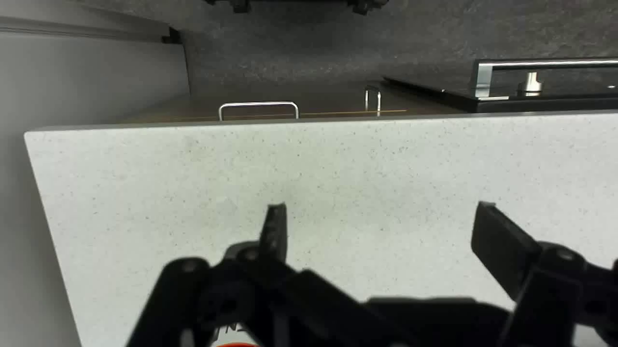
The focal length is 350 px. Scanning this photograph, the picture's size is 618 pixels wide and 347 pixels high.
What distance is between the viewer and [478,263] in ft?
1.409

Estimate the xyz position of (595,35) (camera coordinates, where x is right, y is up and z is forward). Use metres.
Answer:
(1.018, 0.499, 1.267)

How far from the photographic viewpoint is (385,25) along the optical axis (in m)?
1.236

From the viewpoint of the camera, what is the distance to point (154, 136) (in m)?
0.370

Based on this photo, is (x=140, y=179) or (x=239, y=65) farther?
(x=239, y=65)

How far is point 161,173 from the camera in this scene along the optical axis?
1.256ft

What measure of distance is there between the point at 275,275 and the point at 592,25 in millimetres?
1630

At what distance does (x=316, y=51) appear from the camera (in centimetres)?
125.2

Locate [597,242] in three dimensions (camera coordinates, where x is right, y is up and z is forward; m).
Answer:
(0.339, -0.081, 0.419)

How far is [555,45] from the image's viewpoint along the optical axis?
1.274 m

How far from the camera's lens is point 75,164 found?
37.5 cm

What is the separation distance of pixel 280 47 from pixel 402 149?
0.979 metres

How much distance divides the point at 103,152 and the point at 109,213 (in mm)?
71

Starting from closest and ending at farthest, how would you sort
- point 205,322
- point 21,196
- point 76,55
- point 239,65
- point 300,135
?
point 205,322, point 300,135, point 21,196, point 76,55, point 239,65

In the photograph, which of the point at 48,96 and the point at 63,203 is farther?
the point at 48,96

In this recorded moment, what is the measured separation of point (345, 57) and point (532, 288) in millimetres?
1255

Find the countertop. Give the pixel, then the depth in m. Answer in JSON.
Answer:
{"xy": [337, 159], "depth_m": 0.385}

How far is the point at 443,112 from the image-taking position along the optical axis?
0.414 metres
